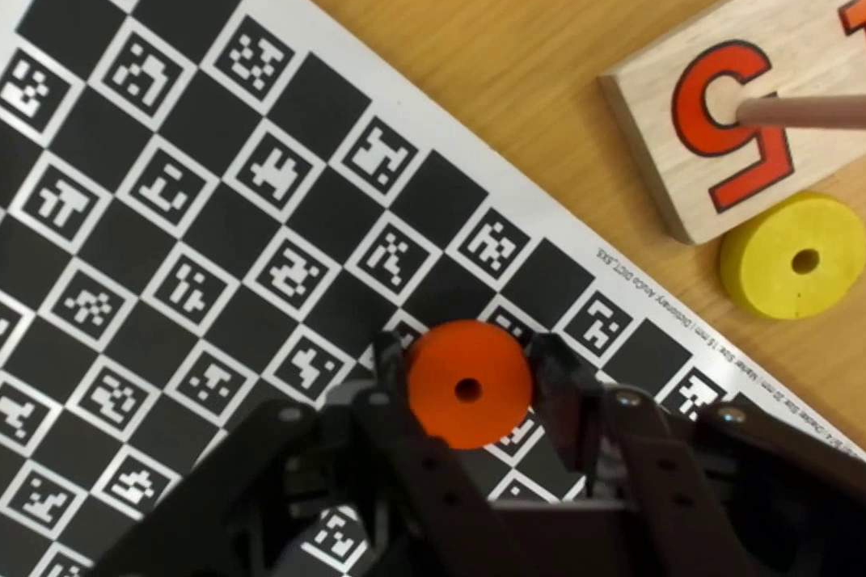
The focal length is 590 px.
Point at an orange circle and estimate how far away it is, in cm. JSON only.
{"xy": [471, 381], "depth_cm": 17.0}
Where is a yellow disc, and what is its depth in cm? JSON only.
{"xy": [795, 252], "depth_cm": 16.5}
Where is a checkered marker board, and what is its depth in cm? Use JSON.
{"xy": [183, 200], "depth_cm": 15.7}
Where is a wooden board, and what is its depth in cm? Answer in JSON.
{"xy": [769, 44], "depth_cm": 14.6}
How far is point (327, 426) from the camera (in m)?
0.123
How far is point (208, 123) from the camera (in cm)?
15.3
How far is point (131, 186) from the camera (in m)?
0.156
